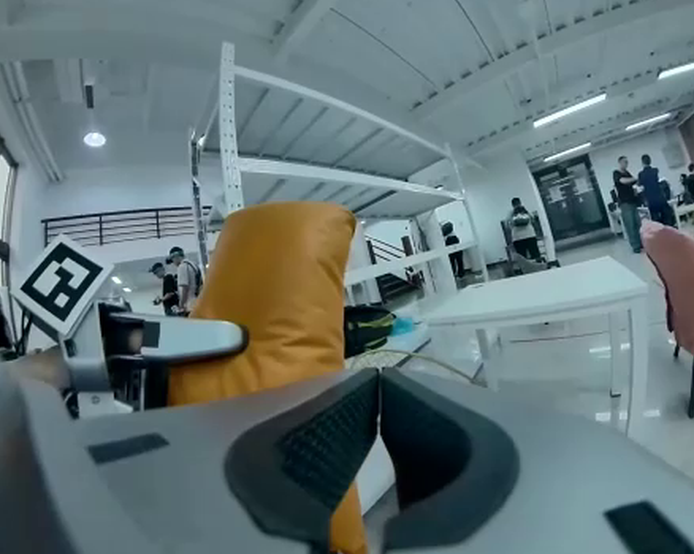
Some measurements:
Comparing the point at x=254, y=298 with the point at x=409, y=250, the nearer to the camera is the point at x=254, y=298.
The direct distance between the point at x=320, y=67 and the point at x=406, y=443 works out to 2.59 meters.
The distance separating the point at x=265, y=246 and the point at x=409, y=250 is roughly 5.14 meters.
